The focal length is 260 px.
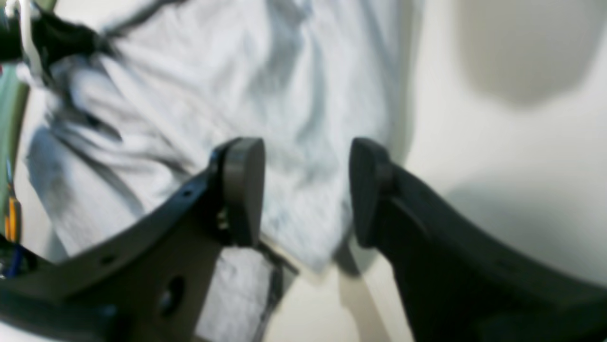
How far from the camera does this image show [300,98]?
0.653 feet

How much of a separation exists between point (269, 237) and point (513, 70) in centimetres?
18.9

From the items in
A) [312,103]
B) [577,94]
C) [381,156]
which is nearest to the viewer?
[381,156]

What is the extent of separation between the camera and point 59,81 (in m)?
0.29

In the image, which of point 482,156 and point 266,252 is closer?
point 482,156

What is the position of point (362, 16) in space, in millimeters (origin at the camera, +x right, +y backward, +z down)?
(42, -185, -110)

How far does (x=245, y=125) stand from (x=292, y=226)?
93 millimetres

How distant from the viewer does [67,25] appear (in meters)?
0.28

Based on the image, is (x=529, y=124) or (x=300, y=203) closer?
(x=529, y=124)

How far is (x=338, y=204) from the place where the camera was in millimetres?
180

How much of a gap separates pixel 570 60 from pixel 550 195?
0.238 feet

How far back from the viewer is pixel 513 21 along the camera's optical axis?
0.486ft

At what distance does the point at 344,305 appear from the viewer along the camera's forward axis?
171 millimetres

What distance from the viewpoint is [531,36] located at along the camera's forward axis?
14.3 cm

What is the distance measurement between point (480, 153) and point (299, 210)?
119 millimetres

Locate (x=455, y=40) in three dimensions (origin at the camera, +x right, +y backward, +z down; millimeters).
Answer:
(94, -160, -81)

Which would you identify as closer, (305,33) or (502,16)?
(502,16)

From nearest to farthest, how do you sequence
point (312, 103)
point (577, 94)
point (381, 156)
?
point (381, 156) < point (577, 94) < point (312, 103)

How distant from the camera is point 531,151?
138mm

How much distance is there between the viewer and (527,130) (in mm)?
140

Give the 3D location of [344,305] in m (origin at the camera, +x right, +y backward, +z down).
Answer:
(0.026, -0.171, 0.088)

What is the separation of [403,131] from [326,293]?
119 millimetres

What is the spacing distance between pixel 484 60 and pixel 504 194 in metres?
0.08
